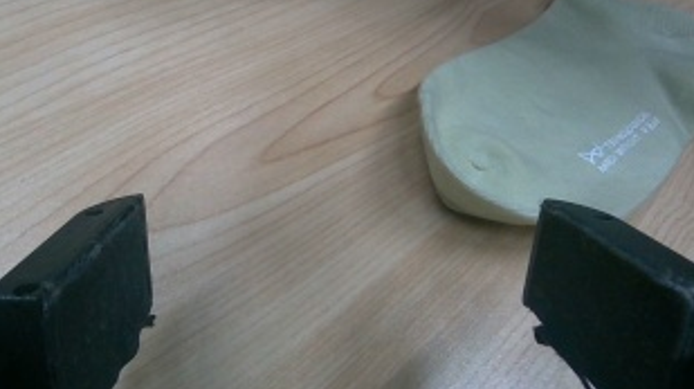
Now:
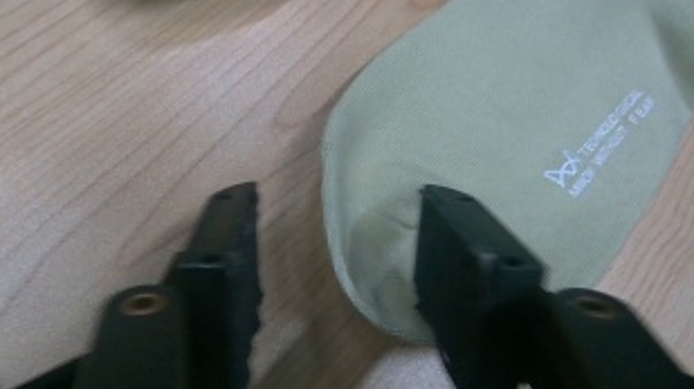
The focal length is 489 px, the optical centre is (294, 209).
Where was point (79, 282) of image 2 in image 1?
[235, 165]
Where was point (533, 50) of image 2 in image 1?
[564, 77]
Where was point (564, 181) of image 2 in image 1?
[594, 160]
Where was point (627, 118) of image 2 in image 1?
[640, 129]
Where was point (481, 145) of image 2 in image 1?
[529, 128]
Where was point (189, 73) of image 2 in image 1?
[315, 55]
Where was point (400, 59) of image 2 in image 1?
[468, 66]
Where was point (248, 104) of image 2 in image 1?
[356, 79]
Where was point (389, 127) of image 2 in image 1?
[461, 105]
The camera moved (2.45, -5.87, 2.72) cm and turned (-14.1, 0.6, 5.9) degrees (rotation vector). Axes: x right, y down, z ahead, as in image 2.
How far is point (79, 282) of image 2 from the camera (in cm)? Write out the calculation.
Match in image 1: (235, 165)
Lens distortion: small
Without the rotation = (235, 165) rotated by (14.1, -0.6, -5.9) degrees = (216, 46)
Shift in y = 46 − 282 = -236 px
Pixels from centre = 46 − 209 = -163 px
Depth = (focal length × move down − pixels from centre × move ahead) ÷ shift = (489 × (-5.87) − (-163) × 2.72) ÷ (-236) = (-2870.43 − (-443.36)) ÷ (-236) = -2427.07 ÷ (-236) = 10.3 cm
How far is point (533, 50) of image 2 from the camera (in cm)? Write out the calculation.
Match in image 1: (564, 77)
Lens distortion: small
Without the rotation = (564, 77) rotated by (14.1, -0.6, -5.9) degrees = (564, -94)
Shift in y = -94 − 50 = -144 px
Pixels from centre = -94 − 209 = -303 px
Depth = (focal length × move down − pixels from centre × move ahead) ÷ shift = (489 × (-5.87) − (-303) × 2.72) ÷ (-144) = (-2870.43 − (-824.16)) ÷ (-144) = -2046.27 ÷ (-144) = 14.2 cm
